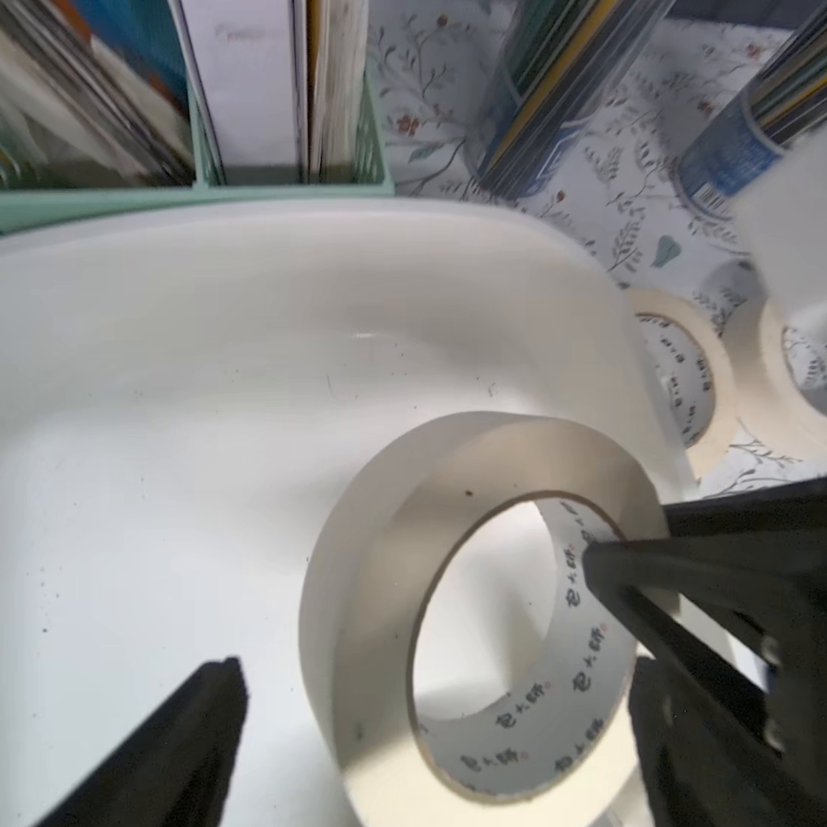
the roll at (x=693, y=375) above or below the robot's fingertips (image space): above
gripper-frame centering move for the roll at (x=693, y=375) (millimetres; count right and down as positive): 171, 42
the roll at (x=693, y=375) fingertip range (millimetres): 291
